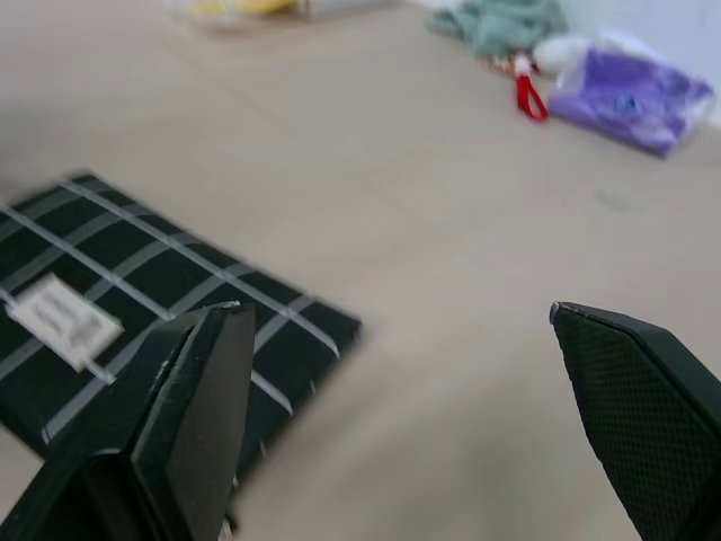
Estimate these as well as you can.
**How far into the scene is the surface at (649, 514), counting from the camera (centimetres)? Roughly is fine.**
7 centimeters

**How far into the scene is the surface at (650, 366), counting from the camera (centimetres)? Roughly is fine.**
7 centimeters

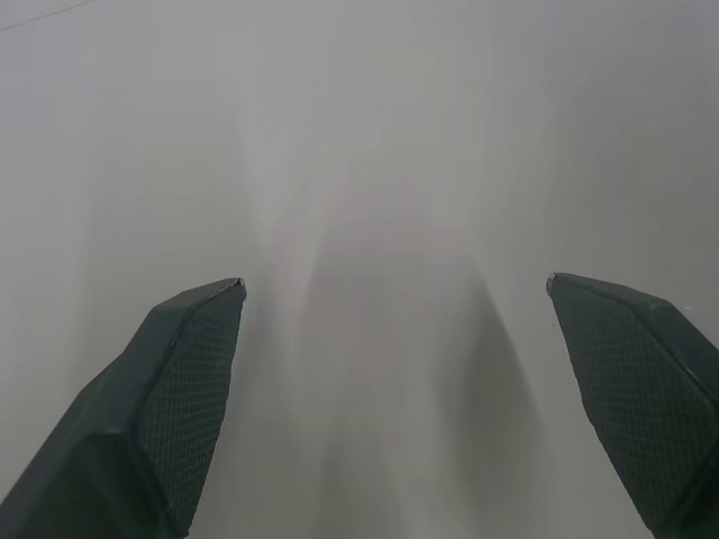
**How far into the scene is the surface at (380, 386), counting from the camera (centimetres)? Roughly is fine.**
12 centimeters

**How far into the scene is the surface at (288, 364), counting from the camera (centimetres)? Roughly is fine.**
13 centimeters

